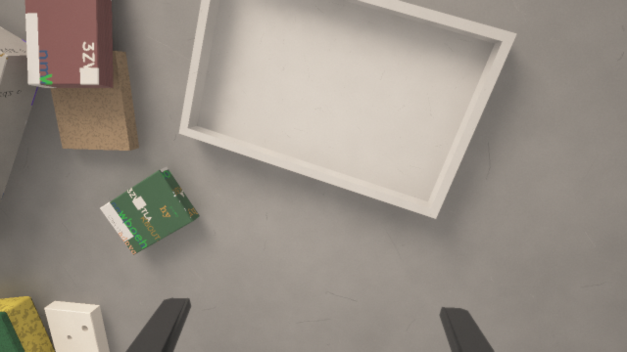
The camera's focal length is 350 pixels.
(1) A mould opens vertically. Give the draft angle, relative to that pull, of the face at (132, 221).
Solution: 90 degrees
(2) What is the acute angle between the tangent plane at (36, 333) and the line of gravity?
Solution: 0 degrees
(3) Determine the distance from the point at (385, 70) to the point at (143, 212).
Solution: 18.7 centimeters
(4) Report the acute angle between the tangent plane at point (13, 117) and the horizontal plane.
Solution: 82 degrees
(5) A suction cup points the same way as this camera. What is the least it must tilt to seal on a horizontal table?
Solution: 18 degrees
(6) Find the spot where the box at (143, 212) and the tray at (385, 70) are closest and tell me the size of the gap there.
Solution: 3.3 centimeters
